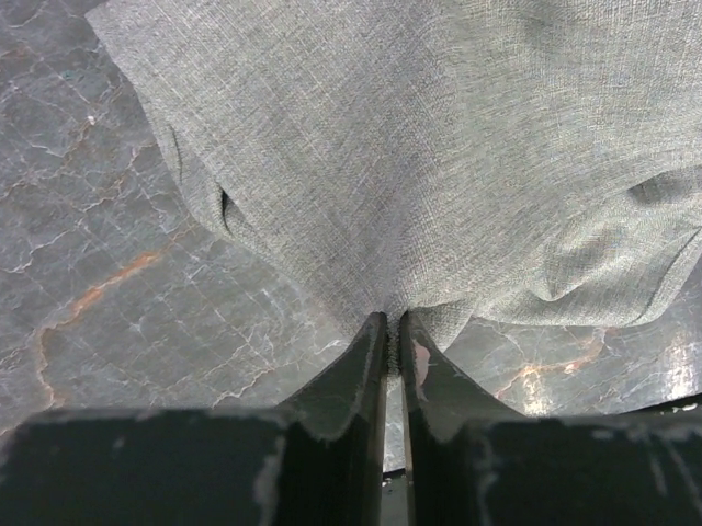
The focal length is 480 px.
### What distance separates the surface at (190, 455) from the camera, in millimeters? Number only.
33

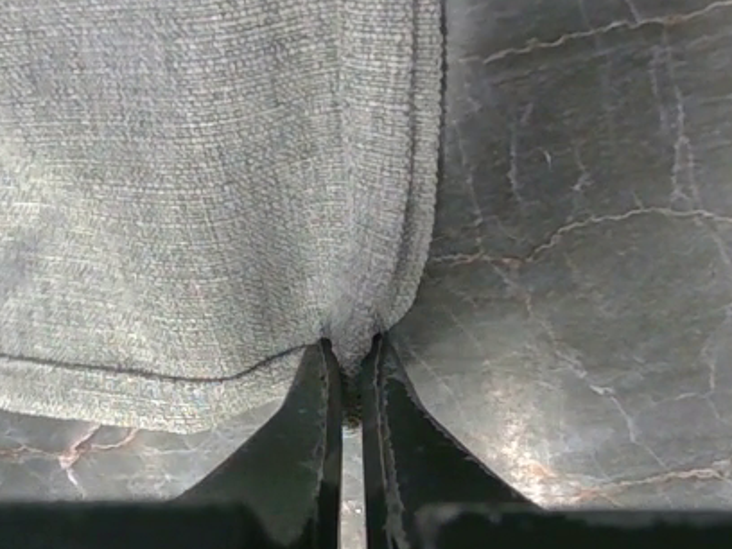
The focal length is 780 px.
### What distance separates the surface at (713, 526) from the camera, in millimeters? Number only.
34

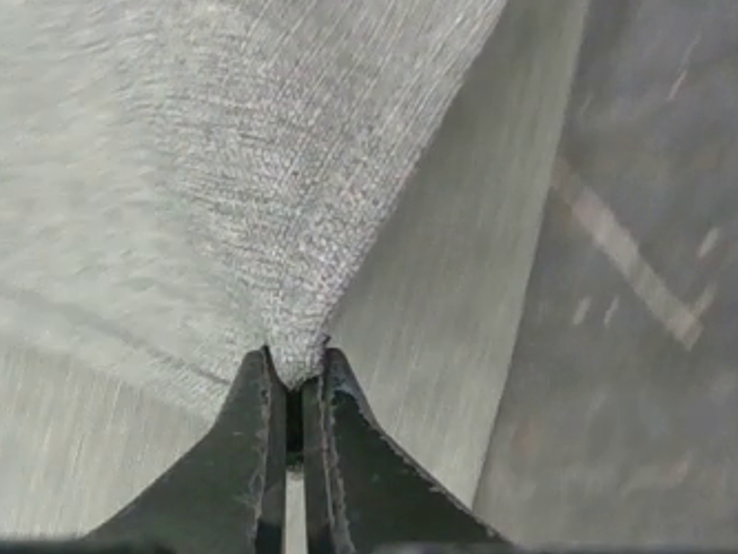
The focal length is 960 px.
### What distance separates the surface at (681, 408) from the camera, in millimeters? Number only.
235

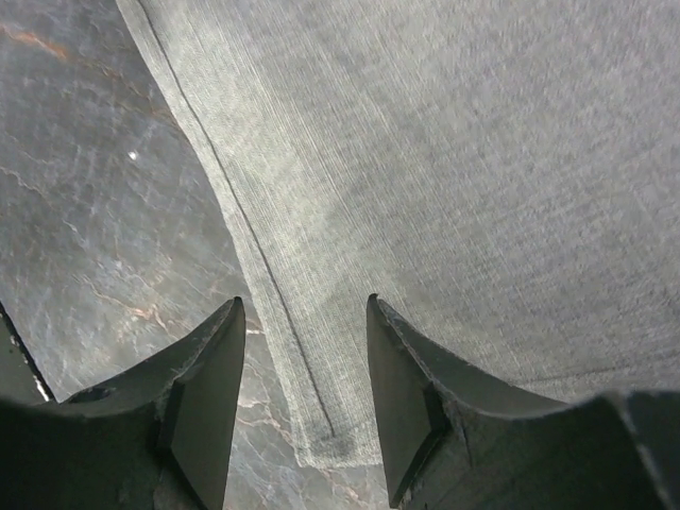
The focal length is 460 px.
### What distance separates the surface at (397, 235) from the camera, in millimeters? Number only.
171

